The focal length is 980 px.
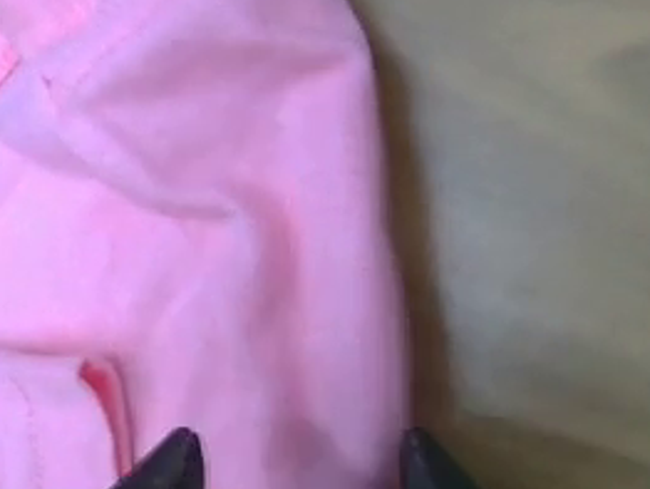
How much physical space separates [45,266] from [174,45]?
50mm

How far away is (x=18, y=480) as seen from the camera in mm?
184

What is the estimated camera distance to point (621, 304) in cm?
15.3

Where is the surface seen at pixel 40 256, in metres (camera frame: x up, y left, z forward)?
(-0.003, 0.054, 0.185)

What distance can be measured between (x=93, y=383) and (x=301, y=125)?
0.062 m

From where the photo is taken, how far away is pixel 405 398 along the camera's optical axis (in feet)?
0.526

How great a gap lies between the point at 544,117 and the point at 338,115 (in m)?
0.033

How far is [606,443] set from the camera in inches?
6.03

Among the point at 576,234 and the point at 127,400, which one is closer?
the point at 576,234

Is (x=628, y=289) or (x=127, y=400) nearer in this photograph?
(x=628, y=289)

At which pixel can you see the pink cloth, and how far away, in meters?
(244,167), 0.169 meters

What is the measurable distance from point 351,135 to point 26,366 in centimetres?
7.6

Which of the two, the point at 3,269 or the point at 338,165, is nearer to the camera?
the point at 338,165

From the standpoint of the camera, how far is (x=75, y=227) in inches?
7.16

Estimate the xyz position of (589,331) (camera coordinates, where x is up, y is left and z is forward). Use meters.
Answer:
(-0.014, -0.042, 0.155)

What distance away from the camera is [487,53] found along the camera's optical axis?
0.163 m

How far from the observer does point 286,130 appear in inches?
6.53

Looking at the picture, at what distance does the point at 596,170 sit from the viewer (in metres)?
0.156
